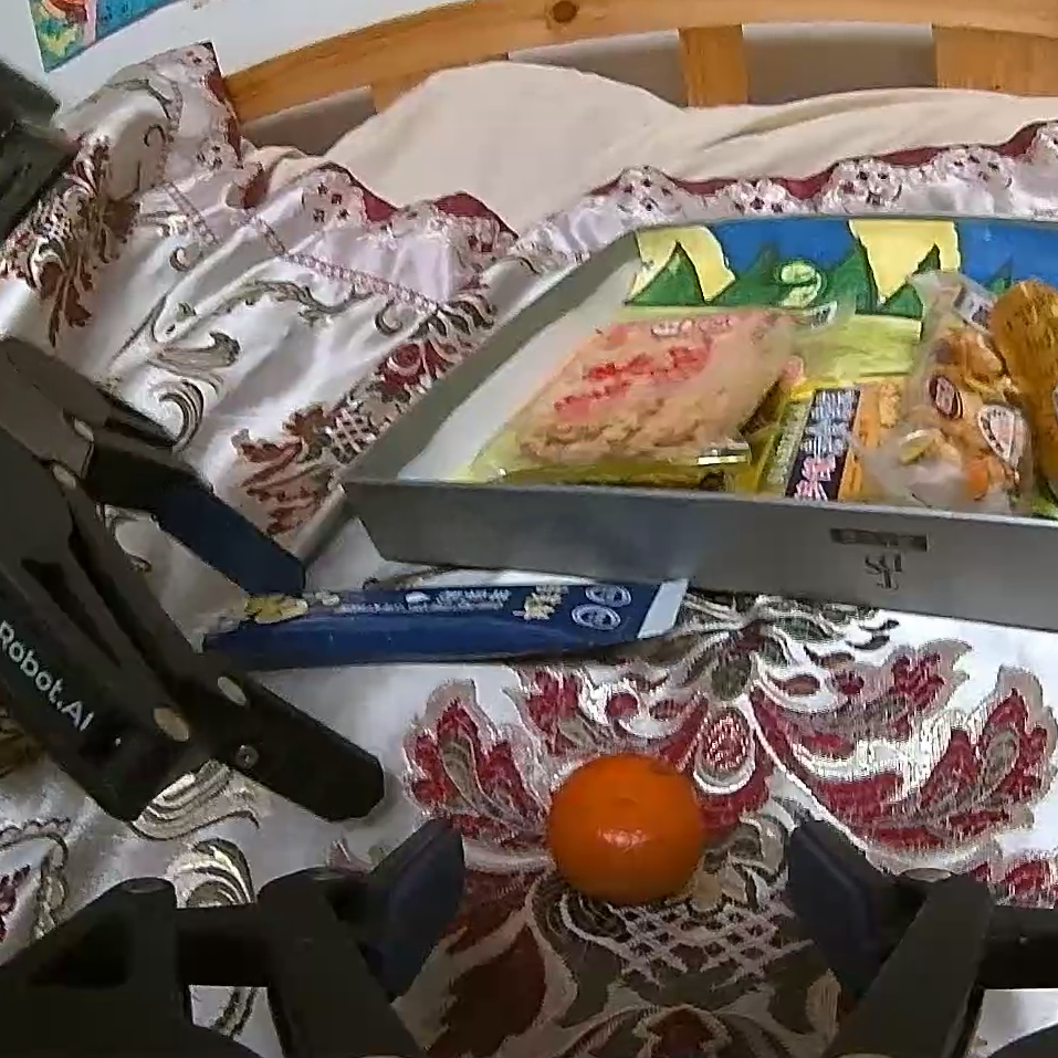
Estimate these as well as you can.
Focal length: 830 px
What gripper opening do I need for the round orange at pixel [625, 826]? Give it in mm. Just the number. 35
